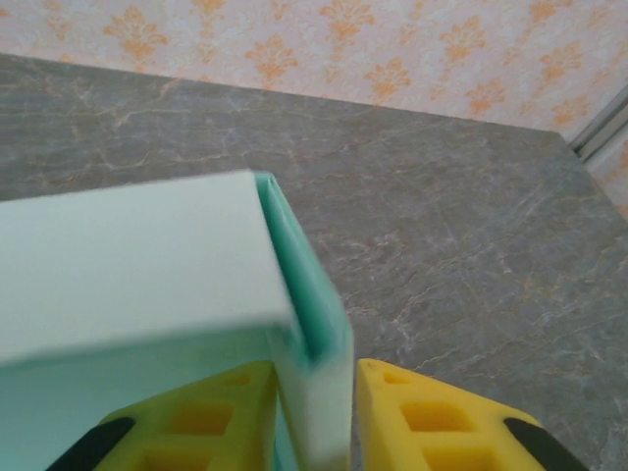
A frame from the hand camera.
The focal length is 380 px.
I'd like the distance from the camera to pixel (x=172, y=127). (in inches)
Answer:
15.0 in
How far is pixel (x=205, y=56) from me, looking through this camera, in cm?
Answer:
42.0 cm
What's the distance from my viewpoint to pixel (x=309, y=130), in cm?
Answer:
43.0 cm
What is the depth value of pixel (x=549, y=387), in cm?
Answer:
30.9 cm
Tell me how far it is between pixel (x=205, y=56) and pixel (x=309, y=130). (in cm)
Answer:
14.0 cm
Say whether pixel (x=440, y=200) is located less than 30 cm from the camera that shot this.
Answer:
no
